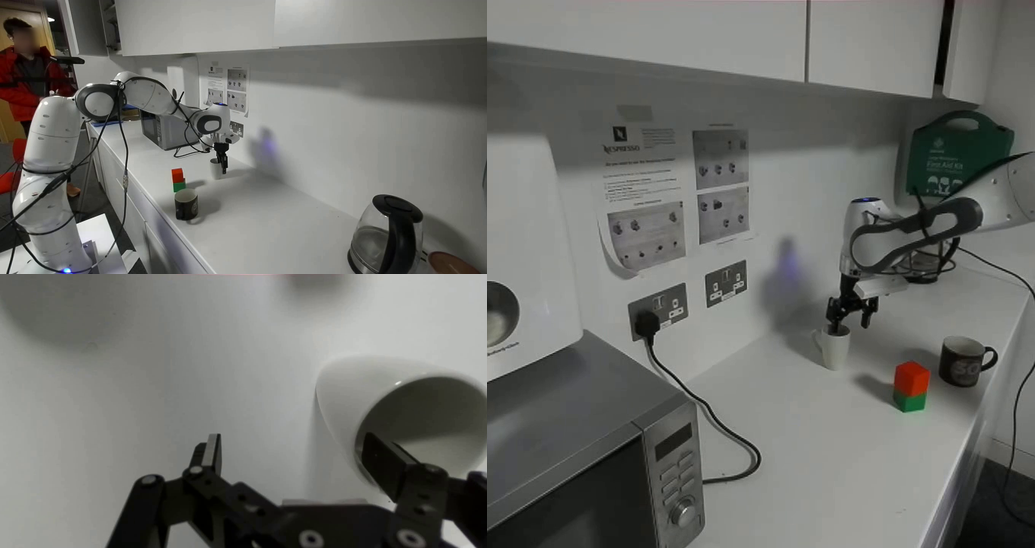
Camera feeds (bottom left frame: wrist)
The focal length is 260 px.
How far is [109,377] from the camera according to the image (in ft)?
0.715

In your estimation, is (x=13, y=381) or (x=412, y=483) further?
(x=13, y=381)

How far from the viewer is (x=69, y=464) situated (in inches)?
9.73

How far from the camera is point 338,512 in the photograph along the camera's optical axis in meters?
0.086

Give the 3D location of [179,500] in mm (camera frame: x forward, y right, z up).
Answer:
(110, -25, -38)

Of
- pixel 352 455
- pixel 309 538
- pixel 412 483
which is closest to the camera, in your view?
pixel 309 538

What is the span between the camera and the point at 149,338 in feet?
0.682

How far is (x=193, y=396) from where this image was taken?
8.86 inches

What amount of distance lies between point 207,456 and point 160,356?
118 millimetres

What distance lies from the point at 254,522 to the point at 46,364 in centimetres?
22.4

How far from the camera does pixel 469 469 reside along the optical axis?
137 millimetres

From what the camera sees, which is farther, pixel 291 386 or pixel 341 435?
pixel 291 386

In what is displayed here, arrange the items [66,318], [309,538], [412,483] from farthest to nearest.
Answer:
[66,318], [412,483], [309,538]

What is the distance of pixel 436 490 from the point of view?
0.312 feet

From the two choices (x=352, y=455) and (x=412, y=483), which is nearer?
(x=412, y=483)

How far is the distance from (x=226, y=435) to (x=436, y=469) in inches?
6.32

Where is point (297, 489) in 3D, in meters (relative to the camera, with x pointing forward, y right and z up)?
(0.261, 0.058, -0.079)

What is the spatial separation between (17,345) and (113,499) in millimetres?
160

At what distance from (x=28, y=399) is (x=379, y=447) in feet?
0.891

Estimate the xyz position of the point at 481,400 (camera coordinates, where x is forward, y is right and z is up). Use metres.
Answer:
(0.125, 0.115, 0.005)

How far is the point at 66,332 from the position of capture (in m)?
0.205

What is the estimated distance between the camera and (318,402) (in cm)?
22.9

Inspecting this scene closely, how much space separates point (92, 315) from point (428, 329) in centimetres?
26.4
